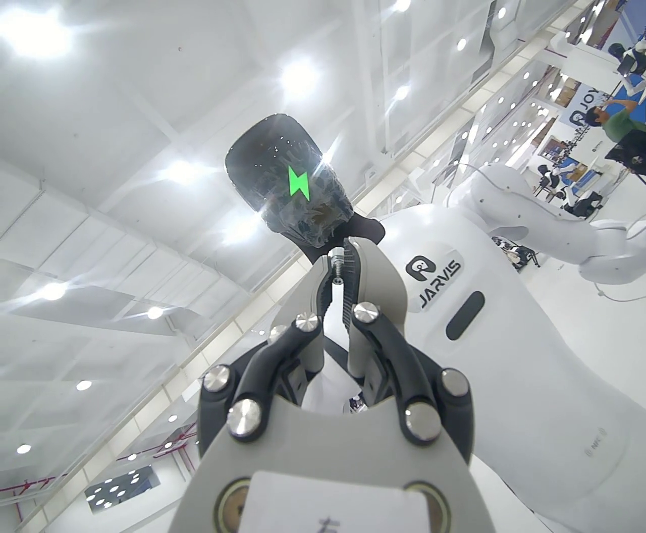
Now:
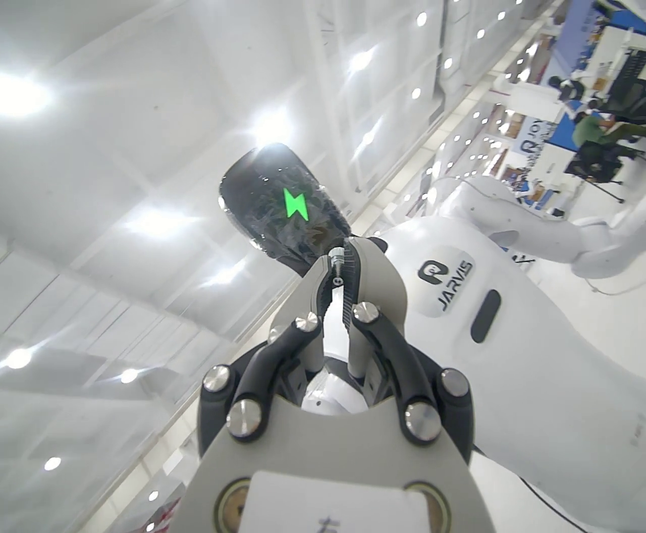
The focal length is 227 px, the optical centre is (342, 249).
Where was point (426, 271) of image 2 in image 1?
[414, 267]
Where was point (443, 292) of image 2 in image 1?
[425, 290]
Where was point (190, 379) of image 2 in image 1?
[210, 321]
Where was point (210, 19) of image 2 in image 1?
out of view
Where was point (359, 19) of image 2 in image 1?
out of view
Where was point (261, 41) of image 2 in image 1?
out of view
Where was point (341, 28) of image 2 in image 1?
out of view
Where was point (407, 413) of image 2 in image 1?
on the gripper
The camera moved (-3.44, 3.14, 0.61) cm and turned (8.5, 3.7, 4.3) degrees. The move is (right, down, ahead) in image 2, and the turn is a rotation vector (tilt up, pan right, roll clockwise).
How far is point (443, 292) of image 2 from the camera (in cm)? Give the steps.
In image 1: (425, 290)
Lens distortion: small
Corrected for the turn = (425, 290) rotated by (-8.5, -3.7, -4.3) degrees = (416, 319)
Shift in x = 416 - 443 = -27 px
Pixels from centre = 416 - 342 = 74 px
Depth = (focal length * move right - pixels from centre * move ahead) / shift = (227 * (-3.44) - 74 * 0.61) / (-27) = (-780.88 - 45.14) / (-27) = -826.02 / (-27) = 30.6 cm
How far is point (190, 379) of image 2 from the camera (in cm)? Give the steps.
In image 1: (210, 321)
Lens distortion: small
Corrected for the turn = (210, 321) rotated by (-8.5, -3.7, -4.3) degrees = (188, 376)
Shift in y = 376 - 379 = -3 px, too small to triangulate
Depth ≈ 352.1 cm
